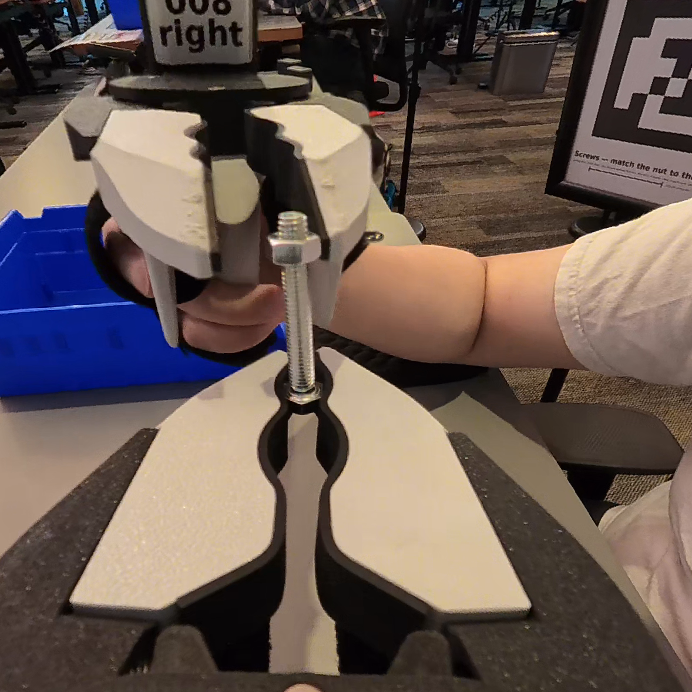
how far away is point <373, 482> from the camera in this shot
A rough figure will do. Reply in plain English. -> Maybe 3 inches.
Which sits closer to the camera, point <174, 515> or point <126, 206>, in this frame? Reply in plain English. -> Point <174, 515> is closer to the camera.
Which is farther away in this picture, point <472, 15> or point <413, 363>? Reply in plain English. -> It would be point <472, 15>.
